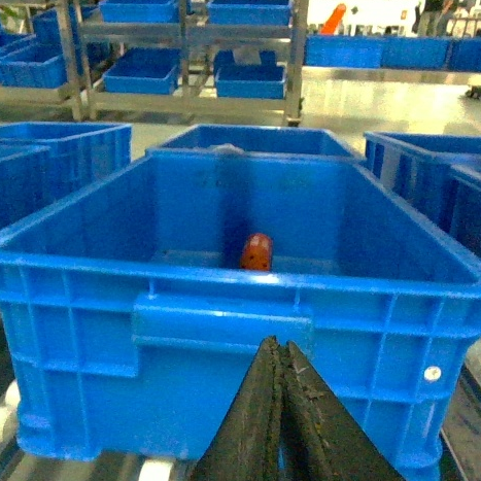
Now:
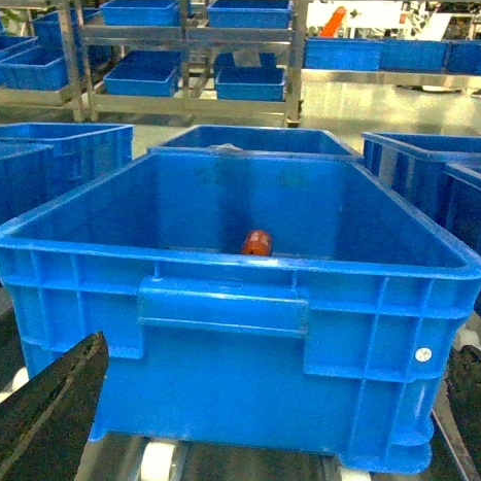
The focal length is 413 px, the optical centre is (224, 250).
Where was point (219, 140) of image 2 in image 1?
[219, 140]
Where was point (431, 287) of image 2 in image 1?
[441, 306]
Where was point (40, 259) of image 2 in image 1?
[29, 274]
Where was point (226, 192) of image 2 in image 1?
[225, 194]
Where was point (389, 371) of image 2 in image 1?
[397, 390]
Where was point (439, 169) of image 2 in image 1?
[443, 171]
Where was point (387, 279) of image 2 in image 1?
[395, 298]
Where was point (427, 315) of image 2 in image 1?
[438, 334]
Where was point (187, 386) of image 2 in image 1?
[185, 405]
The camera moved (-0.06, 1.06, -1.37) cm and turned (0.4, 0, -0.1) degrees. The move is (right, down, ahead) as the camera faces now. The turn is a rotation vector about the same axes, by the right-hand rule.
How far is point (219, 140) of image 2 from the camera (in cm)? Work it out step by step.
In image 1: (219, 140)
Lens distortion: small
With the camera's turn undone = (219, 140) rotated by (-0.4, 0, 0.1) degrees = (219, 143)
Parallax in y = 143 - 140 = 3 px, too small to triangulate
Depth by eye ≈ 110.3 cm
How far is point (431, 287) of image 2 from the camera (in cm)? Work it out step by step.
In image 1: (441, 306)
Lens distortion: small
With the camera's turn undone = (441, 306) rotated by (-0.4, 0, 0.1) degrees = (441, 309)
Parallax in y = 309 - 287 = 22 px
Pixels from centre = 309 - 250 = 59 px
Depth = (focal length × move down - pixels from centre × move ahead) / parallax = (413 × 1.06 - 59 × (-1.37)) / 22 = (437.78 - (-80.83)) / 22 = 518.61 / 22 = 23.6 cm
